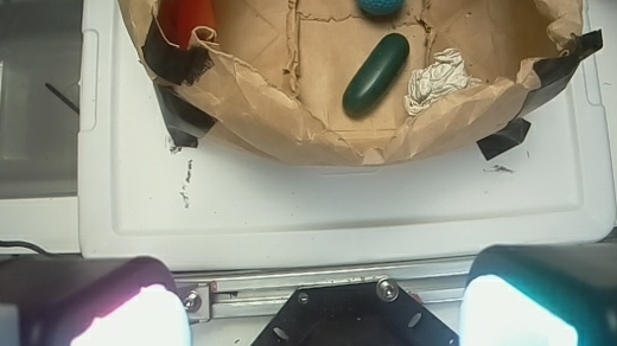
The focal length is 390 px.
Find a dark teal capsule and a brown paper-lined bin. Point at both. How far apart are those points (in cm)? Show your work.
Dark teal capsule: pixel (375, 74), depth ≈ 29.2 cm
Brown paper-lined bin: pixel (258, 128), depth ≈ 18.5 cm
Gap in the image plane ≈ 8.7 cm
Depth gap = 29.2 − 18.5 = 10.7 cm
Total distance = √(gap in the image plane² + depth gap²) = √(8.7² + 10.7²) = 13.8 cm
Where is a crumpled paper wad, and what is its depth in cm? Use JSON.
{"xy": [437, 79], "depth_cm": 26.4}
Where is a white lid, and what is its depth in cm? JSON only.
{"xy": [339, 199], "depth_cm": 30.0}
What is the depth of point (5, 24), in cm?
34.7
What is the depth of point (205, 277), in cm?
29.5
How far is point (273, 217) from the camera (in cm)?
30.0
